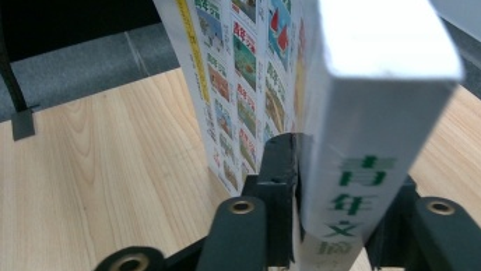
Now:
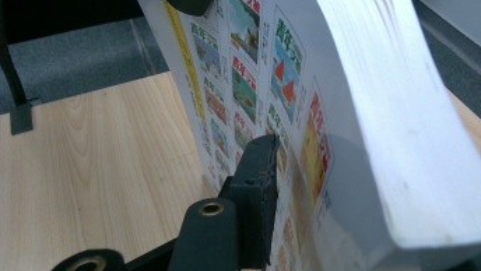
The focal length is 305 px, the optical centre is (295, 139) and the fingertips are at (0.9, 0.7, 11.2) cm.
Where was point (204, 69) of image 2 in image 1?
[208, 44]
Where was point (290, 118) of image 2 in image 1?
[285, 67]
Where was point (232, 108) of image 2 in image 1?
[234, 80]
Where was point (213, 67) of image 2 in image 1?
[215, 40]
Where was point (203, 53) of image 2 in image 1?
[206, 27]
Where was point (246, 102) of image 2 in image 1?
[247, 69]
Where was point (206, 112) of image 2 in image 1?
[210, 93]
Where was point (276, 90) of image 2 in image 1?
[272, 44]
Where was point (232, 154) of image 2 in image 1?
[236, 133]
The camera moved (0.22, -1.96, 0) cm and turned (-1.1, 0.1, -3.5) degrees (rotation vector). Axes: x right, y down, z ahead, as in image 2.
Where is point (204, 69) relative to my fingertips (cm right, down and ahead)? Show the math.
Match in image 1: (208, 44)
Lens distortion: small
Corrected for the turn = (208, 44) rotated by (1.1, -0.1, 3.5) degrees = (213, 32)
Shift in y = 32 − 69 = -37 px
Pixels from centre = 32 − 139 = -107 px
Depth = (focal length × move down − pixels from centre × move ahead) ÷ shift = (305 × (-1.96) − (-107) × 0) ÷ (-37) = (-597.8 − 0) ÷ (-37) = -597.8 ÷ (-37) = 16.2 cm
Right of the camera = (x − centre x) × depth ÷ focal length = (204 − 295) × 16.2 ÷ 305 = -4.8 cm
Down from the camera = (y − centre y) × depth ÷ focal length = (69 − 139) × 16.2 ÷ 305 = -3.7 cm
From the fingertips = (right, down, depth) − fingertips = (-4.8, -3.7, 16.2) − (0.9, 0.7, 11.2) = (-5.7, -4.4, 5.0) cm
Between the fingers? no
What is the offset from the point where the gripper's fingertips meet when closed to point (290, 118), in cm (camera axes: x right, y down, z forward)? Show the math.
Match in image 1: (285, 67)
Lens distortion: small
Corrected for the turn = (285, 67) rotated by (1.1, -0.1, 3.5) degrees = (289, 60)
Shift in y = 60 − 118 = -58 px
Pixels from centre = 60 − 139 = -79 px
Depth = (focal length × move down − pixels from centre × move ahead) ÷ shift = (305 × (-1.96) − (-79) × 0) ÷ (-58) = (-597.8 − 0) ÷ (-58) = -597.8 ÷ (-58) = 10.3 cm
Right of the camera = (x − centre x) × depth ÷ focal length = (290 − 295) × 10.3 ÷ 305 = -0.2 cm
Down from the camera = (y − centre y) × depth ÷ focal length = (118 − 139) × 10.3 ÷ 305 = -0.7 cm
From the fingertips = (right, down, depth) − fingertips = (-0.2, -0.7, 10.3) − (0.9, 0.7, 11.2) = (-1.1, -1.4, -0.9) cm
Between the fingers? maybe
